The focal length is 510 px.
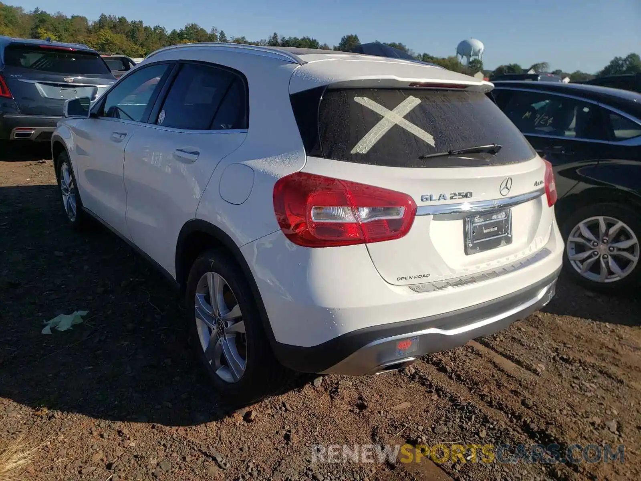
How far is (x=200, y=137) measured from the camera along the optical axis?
2.86 meters

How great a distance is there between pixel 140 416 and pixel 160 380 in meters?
0.31

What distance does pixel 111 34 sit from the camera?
5594 cm

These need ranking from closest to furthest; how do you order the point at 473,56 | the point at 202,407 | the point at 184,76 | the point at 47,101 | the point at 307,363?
the point at 307,363
the point at 202,407
the point at 184,76
the point at 47,101
the point at 473,56

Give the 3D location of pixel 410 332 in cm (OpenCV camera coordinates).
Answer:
(39, 40, 220)

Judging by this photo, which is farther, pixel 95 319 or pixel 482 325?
pixel 95 319

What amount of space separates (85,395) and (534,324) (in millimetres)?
3084

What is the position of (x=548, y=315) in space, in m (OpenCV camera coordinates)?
(1.78, 0.59, 3.98)

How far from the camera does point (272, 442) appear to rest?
2.54 metres

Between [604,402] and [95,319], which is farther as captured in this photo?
[95,319]

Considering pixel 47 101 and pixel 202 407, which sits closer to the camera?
pixel 202 407

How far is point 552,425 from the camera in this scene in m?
2.69

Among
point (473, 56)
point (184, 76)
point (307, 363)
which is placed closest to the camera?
point (307, 363)

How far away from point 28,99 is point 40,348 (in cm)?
598

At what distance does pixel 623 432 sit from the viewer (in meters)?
2.68

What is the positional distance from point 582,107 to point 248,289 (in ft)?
12.7

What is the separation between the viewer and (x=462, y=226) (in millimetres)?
2340

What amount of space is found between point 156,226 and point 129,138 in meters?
0.76

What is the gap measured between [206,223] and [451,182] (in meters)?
1.24

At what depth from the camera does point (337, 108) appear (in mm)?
2316

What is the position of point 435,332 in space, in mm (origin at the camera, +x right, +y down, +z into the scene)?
(514, 412, 2270)

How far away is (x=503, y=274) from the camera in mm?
2500

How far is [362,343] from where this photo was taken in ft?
6.96
